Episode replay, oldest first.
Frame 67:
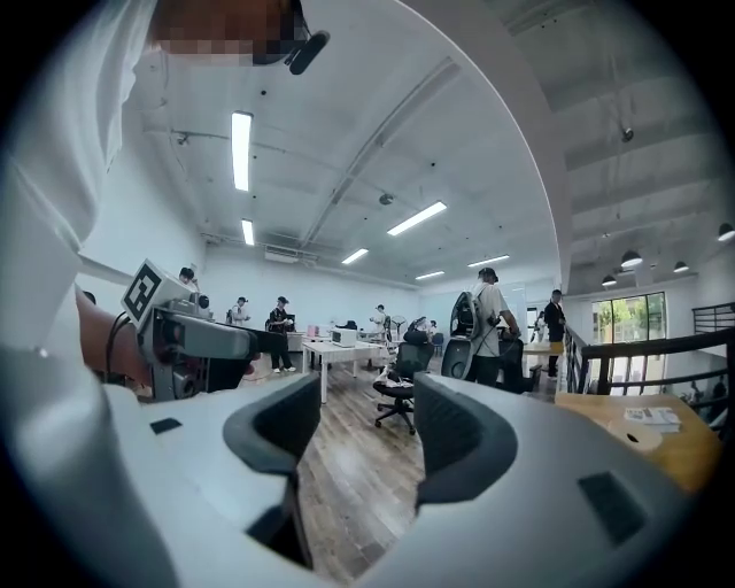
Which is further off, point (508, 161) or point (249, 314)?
point (249, 314)
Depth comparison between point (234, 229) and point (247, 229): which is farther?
point (234, 229)
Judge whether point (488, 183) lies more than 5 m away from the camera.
no
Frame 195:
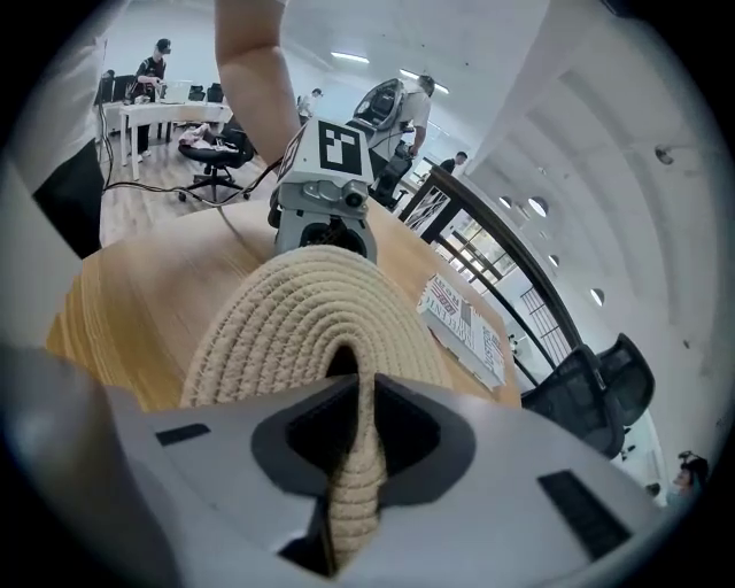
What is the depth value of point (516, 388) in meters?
~0.4 m
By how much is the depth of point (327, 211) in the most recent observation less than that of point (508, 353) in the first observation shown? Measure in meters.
1.4 m
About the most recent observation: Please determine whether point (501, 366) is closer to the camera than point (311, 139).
no
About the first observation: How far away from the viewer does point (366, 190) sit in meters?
~3.0 m
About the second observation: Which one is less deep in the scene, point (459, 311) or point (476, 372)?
point (476, 372)
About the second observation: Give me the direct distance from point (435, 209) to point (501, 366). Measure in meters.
~0.7 m
